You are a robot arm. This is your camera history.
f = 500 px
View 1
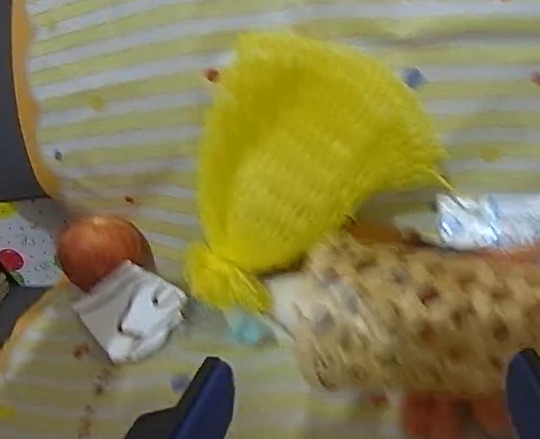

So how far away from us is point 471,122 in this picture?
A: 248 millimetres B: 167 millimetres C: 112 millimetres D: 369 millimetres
D
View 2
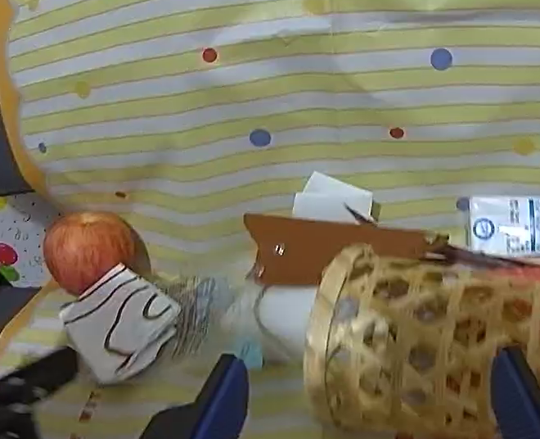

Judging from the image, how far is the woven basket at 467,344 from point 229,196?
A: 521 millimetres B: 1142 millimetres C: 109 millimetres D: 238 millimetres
D
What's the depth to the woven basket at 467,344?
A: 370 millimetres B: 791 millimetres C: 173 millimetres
C
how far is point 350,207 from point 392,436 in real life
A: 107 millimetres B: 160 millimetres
B
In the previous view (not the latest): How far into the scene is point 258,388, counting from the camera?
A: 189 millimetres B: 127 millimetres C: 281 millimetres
C
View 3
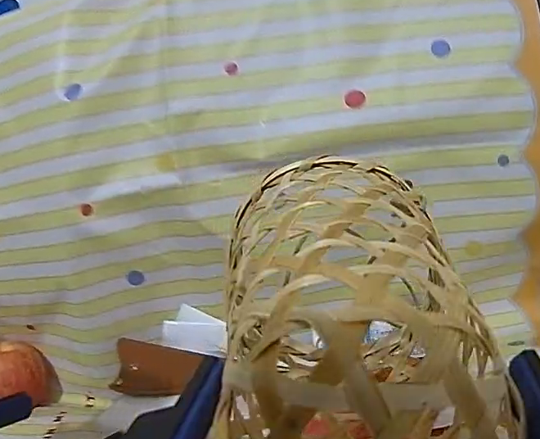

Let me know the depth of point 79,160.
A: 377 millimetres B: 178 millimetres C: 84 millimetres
A
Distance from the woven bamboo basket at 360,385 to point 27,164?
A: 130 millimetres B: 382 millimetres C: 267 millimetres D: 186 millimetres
B
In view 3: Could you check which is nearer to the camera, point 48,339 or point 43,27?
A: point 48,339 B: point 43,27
B
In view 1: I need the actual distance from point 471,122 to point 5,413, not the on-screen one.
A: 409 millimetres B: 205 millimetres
A
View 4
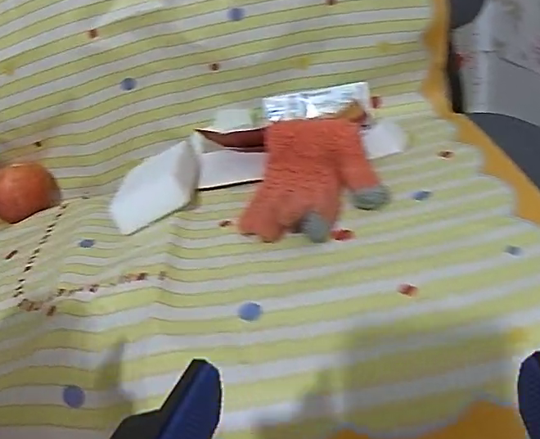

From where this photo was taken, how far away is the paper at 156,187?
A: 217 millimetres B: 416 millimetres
B
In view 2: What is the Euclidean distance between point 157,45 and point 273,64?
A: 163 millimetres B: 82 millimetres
B
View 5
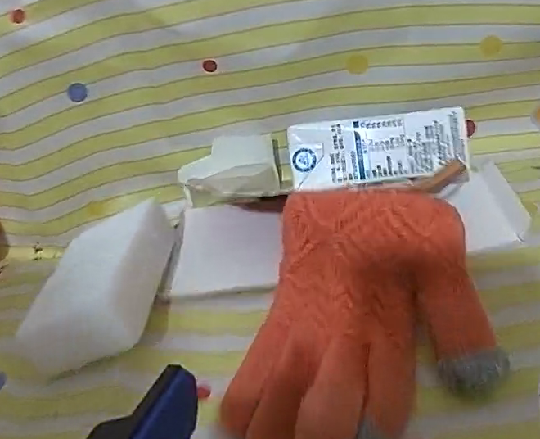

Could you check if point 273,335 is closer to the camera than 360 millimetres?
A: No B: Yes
B
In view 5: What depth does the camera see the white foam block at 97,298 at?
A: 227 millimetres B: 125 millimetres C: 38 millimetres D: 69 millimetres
A
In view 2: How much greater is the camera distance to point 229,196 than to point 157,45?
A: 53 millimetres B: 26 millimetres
A
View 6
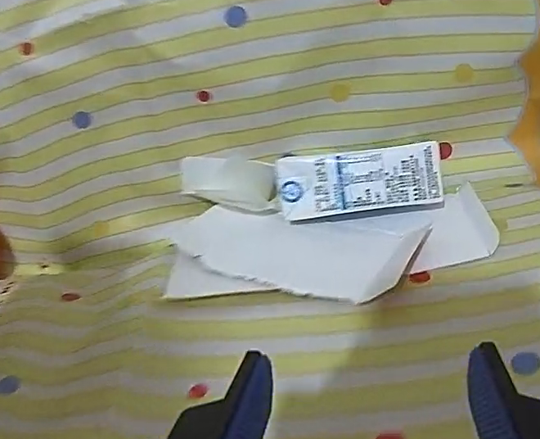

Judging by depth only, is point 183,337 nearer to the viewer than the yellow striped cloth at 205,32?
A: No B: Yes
B
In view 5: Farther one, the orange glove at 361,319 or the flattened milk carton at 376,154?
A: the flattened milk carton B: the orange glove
A
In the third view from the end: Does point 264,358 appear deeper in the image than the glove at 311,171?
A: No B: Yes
A
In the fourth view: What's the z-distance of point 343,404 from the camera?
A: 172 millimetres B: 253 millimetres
B
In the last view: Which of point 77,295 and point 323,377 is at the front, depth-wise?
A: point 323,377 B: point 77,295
A
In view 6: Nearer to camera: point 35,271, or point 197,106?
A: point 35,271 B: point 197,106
B
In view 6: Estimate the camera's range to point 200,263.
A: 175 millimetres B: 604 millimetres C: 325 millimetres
C
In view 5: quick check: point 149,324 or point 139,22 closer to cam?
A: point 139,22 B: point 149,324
B
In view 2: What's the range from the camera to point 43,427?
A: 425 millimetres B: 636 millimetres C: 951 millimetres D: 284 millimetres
D
